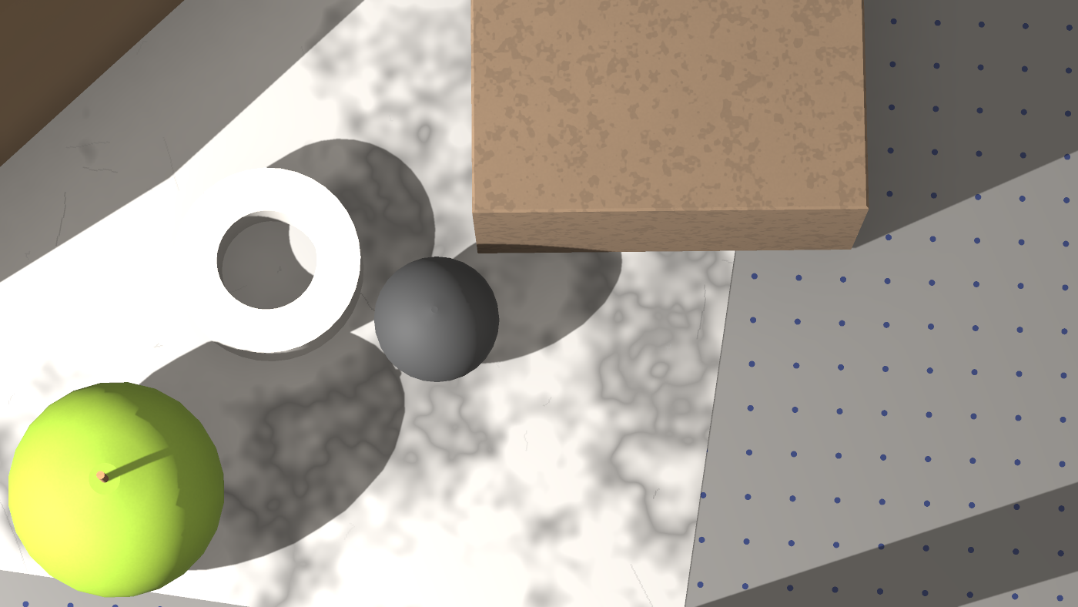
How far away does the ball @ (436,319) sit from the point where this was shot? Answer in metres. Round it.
About 1.18 meters
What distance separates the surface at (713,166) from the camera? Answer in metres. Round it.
About 1.15 meters
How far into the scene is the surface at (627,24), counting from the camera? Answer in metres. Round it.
About 1.16 meters
